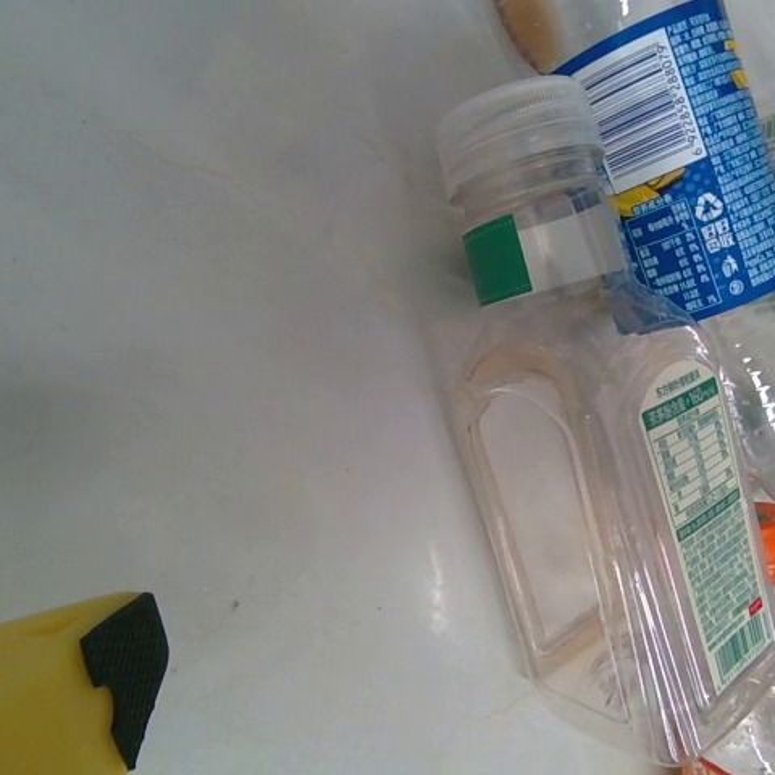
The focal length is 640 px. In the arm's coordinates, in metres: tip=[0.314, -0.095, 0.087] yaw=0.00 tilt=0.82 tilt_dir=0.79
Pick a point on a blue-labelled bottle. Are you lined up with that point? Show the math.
Blue-labelled bottle: pixel (683, 152)
Going straight down, the gripper lands at: (299, 561)
Offset right in the image ≈ 0.078 m
Offset up in the image ≈ 0.100 m
Image right, in the arm's axes = (cos(yaw), sin(yaw)) = (cos(0.00), sin(0.00)) = (1.000, 0.000)
Image up, in the arm's axes = (-sin(yaw), cos(yaw)) = (0.000, 1.000)
Move = offset right × image right + offset up × image up = 0.078 × (1.000, 0.000) + 0.100 × (0.000, 1.000) = (0.078, 0.100) m
Goal = tip + move = (0.314, -0.095) + (0.078, 0.100) = (0.392, 0.005) m
Length of the move = √(0.078² + 0.100²) = 0.127 m
Lined up (within 0.02 m)? 0.127 ≥ 0.02, so no
